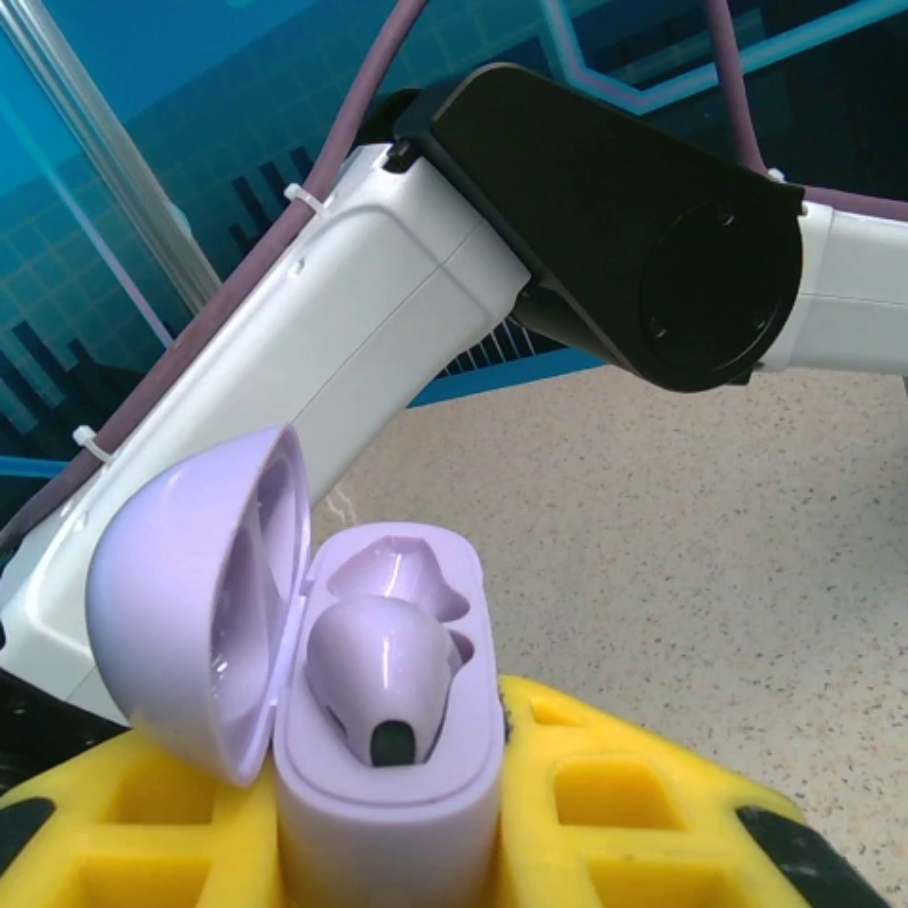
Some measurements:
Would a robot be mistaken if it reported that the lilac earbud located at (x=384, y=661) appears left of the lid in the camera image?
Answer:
yes
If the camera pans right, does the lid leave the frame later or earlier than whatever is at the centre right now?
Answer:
earlier
